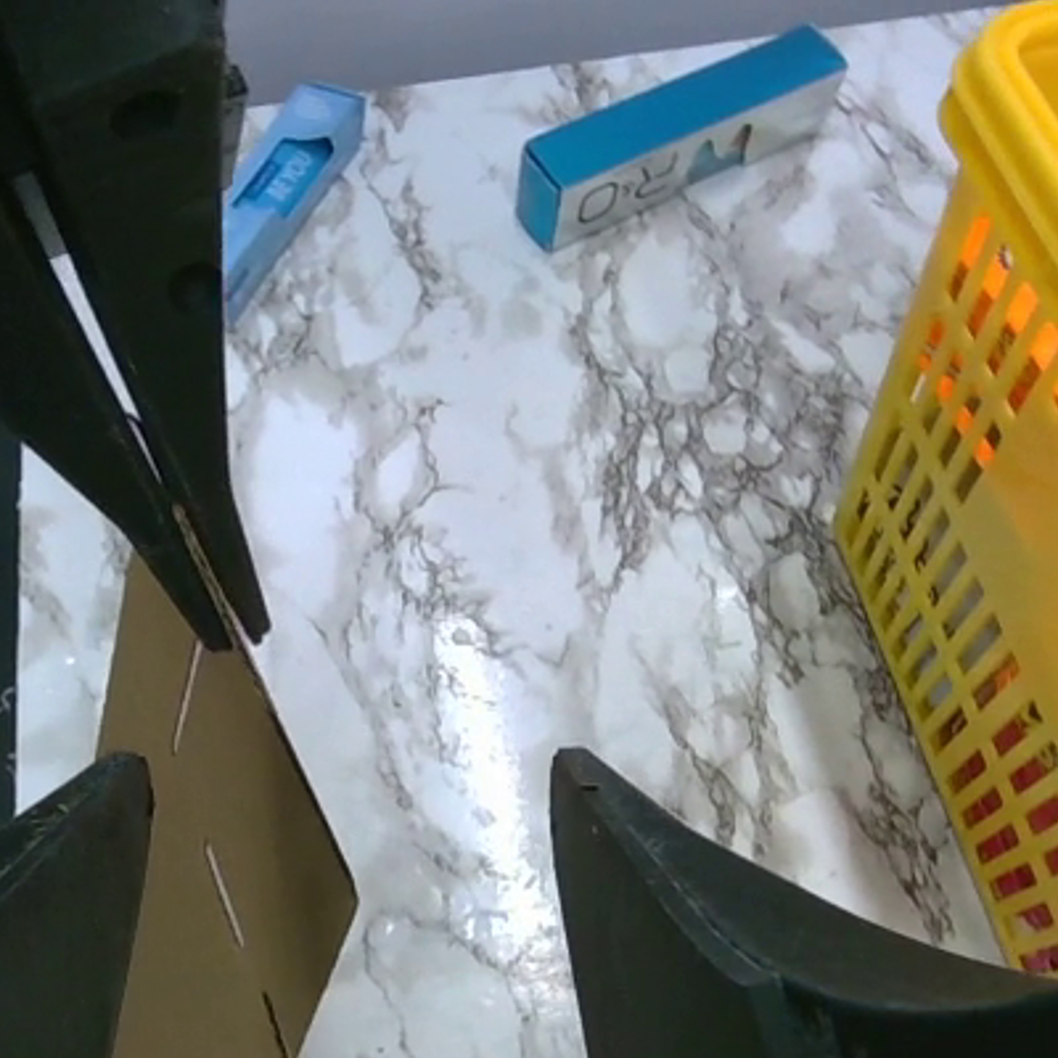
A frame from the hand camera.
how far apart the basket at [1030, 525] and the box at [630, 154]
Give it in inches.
around 12.6 inches
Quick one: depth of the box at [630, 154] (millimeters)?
around 545 millimeters
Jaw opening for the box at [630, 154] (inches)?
around 2.1 inches
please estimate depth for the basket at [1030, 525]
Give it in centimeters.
around 32.3 centimeters
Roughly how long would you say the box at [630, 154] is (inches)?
around 7.7 inches
